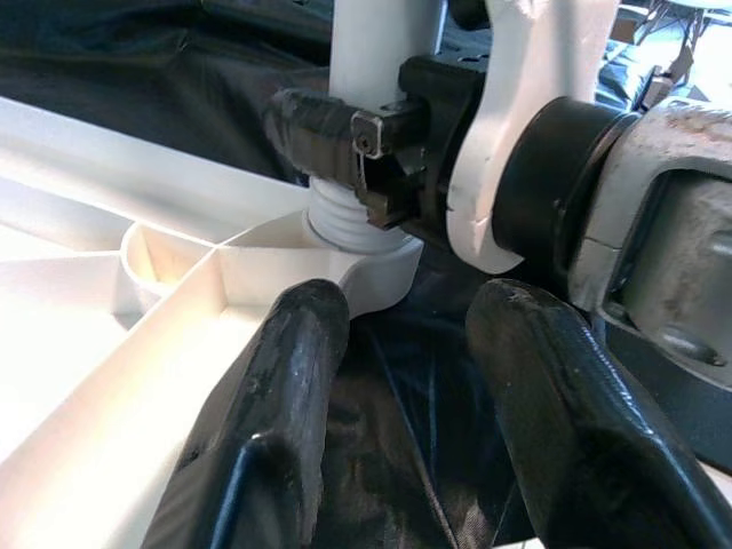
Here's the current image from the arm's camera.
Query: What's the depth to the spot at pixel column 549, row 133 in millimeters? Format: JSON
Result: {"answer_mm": 103}
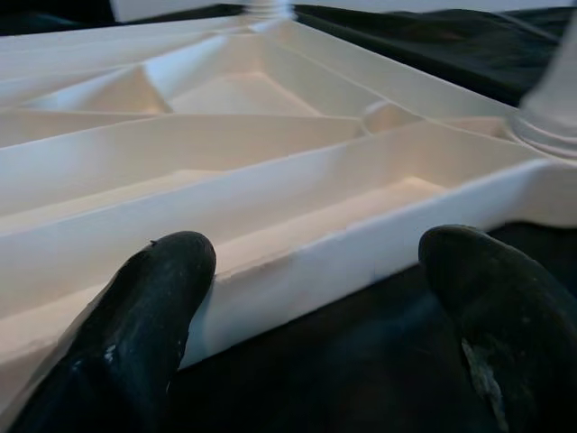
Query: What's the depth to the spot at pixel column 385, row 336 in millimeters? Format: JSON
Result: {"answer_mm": 126}
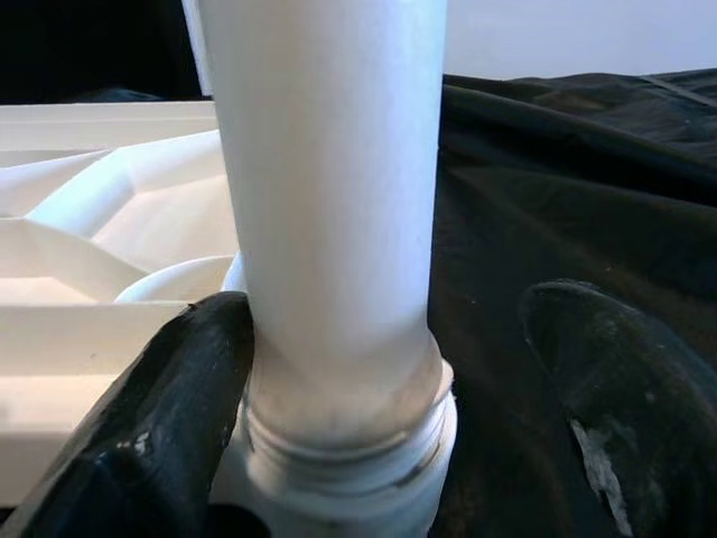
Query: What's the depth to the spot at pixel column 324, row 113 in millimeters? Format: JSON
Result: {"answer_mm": 62}
